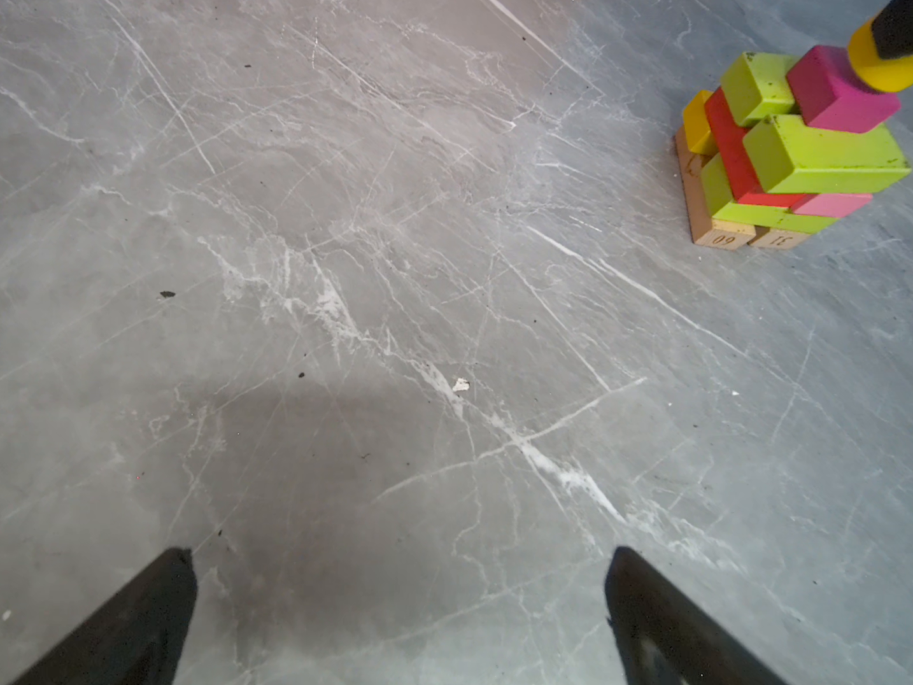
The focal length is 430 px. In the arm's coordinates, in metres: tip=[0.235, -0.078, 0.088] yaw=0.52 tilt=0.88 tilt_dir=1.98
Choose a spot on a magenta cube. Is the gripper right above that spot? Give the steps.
Magenta cube: at (842, 105)
Going straight down, the gripper lands at: (370, 553)
Gap right in the picture ≈ 0.193 m
Gap up in the picture ≈ 0.159 m
Picture right, in the arm's axes = (cos(yaw), sin(yaw)) = (cos(0.52), sin(0.52)) = (0.868, 0.497)
Picture up, in the arm's axes = (-sin(yaw), cos(yaw)) = (-0.497, 0.868)
Move = gap right × picture right + gap up × picture up = 0.193 × (0.868, 0.497) + 0.159 × (-0.497, 0.868) = (0.089, 0.234) m
New position = tip + move = (0.235, -0.078) + (0.089, 0.234) = (0.324, 0.156) m
Distance to move = √(0.089² + 0.234²) = 0.250 m
Lined up (within 0.02 m)? 0.250 ≥ 0.02, so no
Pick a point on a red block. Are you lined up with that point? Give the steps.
Red block: at (728, 132)
Going straight down, the gripper lands at: (370, 553)
Gap right in the picture ≈ 0.176 m
Gap up in the picture ≈ 0.178 m
Picture right, in the arm's axes = (cos(yaw), sin(yaw)) = (cos(0.52), sin(0.52)) = (0.868, 0.497)
Picture up, in the arm's axes = (-sin(yaw), cos(yaw)) = (-0.497, 0.868)
Move = gap right × picture right + gap up × picture up = 0.176 × (0.868, 0.497) + 0.178 × (-0.497, 0.868) = (0.064, 0.242) m
New position = tip + move = (0.235, -0.078) + (0.064, 0.242) = (0.299, 0.164) m
Distance to move = √(0.064² + 0.242²) = 0.250 m
Lined up (within 0.02 m)? 0.250 ≥ 0.02, so no
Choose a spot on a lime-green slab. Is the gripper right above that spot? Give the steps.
Lime-green slab: at (804, 158)
Going straight down, the gripper lands at: (370, 553)
Gap right in the picture ≈ 0.180 m
Gap up in the picture ≈ 0.143 m
Picture right, in the arm's axes = (cos(yaw), sin(yaw)) = (cos(0.52), sin(0.52)) = (0.868, 0.497)
Picture up, in the arm's axes = (-sin(yaw), cos(yaw)) = (-0.497, 0.868)
Move = gap right × picture right + gap up × picture up = 0.180 × (0.868, 0.497) + 0.143 × (-0.497, 0.868) = (0.085, 0.214) m
New position = tip + move = (0.235, -0.078) + (0.085, 0.214) = (0.320, 0.136) m
Distance to move = √(0.085² + 0.214²) = 0.230 m
Lined up (within 0.02 m)? 0.230 ≥ 0.02, so no
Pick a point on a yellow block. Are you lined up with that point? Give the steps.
Yellow block: at (901, 74)
Going straight down, the gripper lands at: (370, 553)
Gap right in the picture ≈ 0.197 m
Gap up in the picture ≈ 0.157 m
Picture right, in the arm's axes = (cos(yaw), sin(yaw)) = (cos(0.52), sin(0.52)) = (0.868, 0.497)
Picture up, in the arm's axes = (-sin(yaw), cos(yaw)) = (-0.497, 0.868)
Move = gap right × picture right + gap up × picture up = 0.197 × (0.868, 0.497) + 0.157 × (-0.497, 0.868) = (0.093, 0.234) m
New position = tip + move = (0.235, -0.078) + (0.093, 0.234) = (0.328, 0.156) m
Distance to move = √(0.093² + 0.234²) = 0.252 m
Lined up (within 0.02 m)? 0.252 ≥ 0.02, so no
